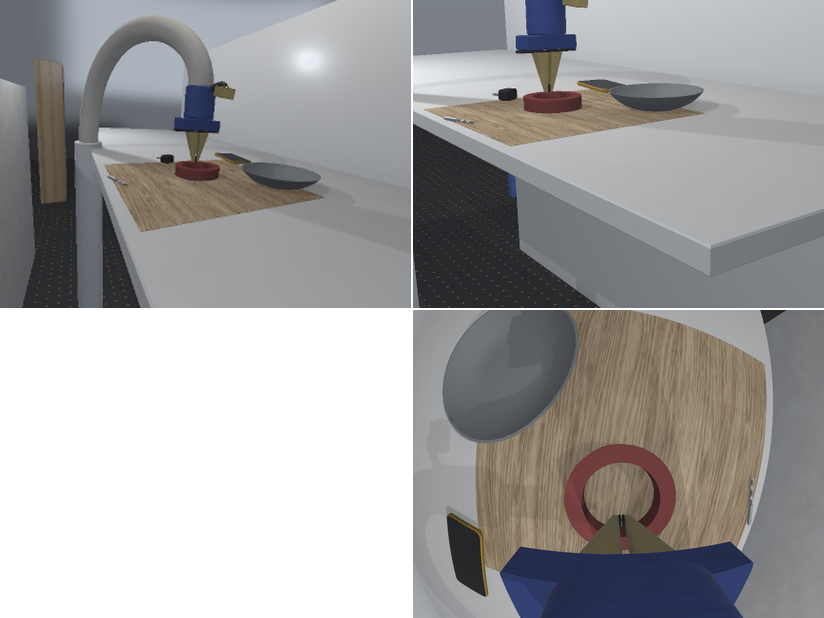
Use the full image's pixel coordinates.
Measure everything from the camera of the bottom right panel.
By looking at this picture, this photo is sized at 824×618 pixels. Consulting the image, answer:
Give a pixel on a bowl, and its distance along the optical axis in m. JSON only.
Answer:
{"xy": [509, 371], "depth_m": 0.160}

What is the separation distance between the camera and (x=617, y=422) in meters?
0.181

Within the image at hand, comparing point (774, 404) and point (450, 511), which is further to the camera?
point (774, 404)

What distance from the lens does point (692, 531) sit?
203 mm

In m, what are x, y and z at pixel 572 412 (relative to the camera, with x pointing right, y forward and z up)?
(-0.048, 0.176, 0.054)

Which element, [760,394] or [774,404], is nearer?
[760,394]

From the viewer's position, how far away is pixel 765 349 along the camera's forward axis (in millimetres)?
183

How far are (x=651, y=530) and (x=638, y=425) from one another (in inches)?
4.29

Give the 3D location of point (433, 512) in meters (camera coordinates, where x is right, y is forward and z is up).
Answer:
(-0.305, 0.173, -0.080)

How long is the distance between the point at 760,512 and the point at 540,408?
2.164 feet

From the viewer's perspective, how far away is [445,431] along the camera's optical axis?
0.536ft

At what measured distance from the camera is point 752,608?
1.069 feet

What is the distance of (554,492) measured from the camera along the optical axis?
185 millimetres

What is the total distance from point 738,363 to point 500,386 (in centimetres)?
30.7

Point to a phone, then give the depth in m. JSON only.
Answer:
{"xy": [467, 554], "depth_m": 0.177}

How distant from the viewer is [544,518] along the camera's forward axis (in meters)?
0.187

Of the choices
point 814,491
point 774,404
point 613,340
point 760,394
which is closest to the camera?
point 613,340

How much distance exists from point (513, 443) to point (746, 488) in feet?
0.984

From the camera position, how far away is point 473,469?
0.174m
